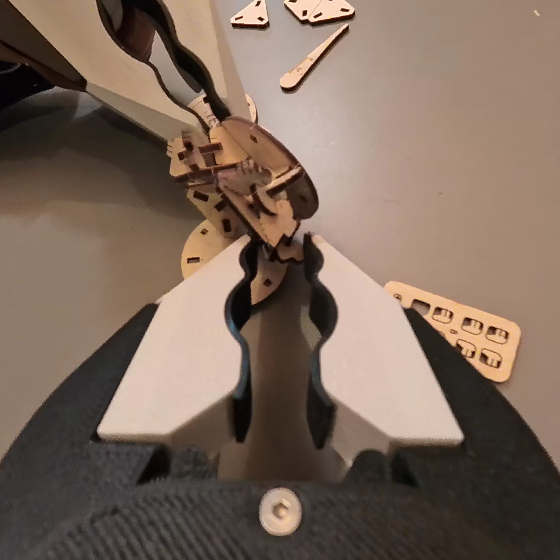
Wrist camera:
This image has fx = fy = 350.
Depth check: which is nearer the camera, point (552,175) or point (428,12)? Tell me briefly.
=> Should be point (552,175).
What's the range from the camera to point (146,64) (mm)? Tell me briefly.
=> Approximately 133 mm.
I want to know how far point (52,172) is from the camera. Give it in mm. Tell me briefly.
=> 236 mm, roughly.
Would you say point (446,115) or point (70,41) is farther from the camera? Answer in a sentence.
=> Point (446,115) sits farther back.
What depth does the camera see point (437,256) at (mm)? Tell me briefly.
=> Roughly 158 mm from the viewpoint.
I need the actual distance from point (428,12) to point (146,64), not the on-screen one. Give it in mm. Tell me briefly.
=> Straight line: 180 mm.
